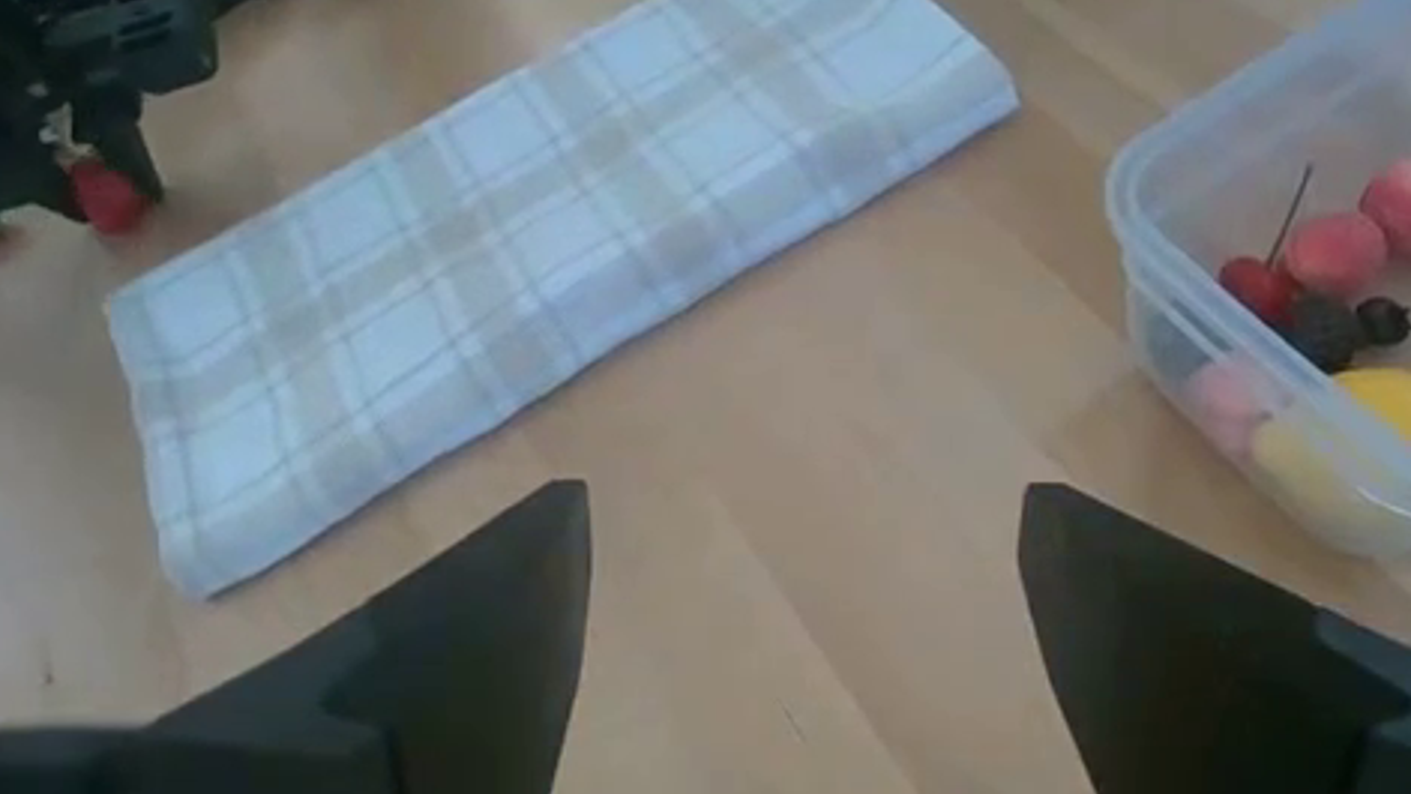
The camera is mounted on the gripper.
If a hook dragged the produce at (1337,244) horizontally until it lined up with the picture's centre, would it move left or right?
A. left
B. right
A
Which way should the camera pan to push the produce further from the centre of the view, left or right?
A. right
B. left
B
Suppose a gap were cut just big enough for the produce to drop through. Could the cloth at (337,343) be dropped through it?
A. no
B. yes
A
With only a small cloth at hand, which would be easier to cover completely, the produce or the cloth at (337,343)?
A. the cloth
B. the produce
B
